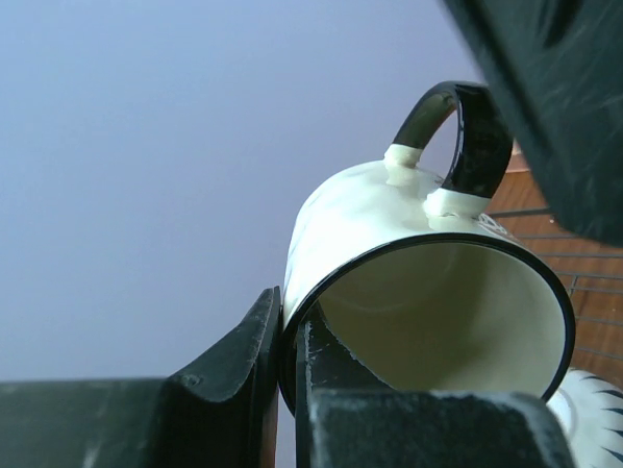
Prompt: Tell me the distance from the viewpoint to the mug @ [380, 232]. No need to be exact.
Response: 11 centimeters

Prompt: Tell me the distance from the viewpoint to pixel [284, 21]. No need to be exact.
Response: 60 centimeters

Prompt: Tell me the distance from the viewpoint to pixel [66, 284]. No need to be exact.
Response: 51 centimeters

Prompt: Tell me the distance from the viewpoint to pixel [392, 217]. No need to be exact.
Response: 12 centimeters

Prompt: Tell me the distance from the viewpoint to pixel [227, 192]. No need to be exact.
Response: 58 centimeters

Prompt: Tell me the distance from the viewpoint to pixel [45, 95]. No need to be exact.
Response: 49 centimeters

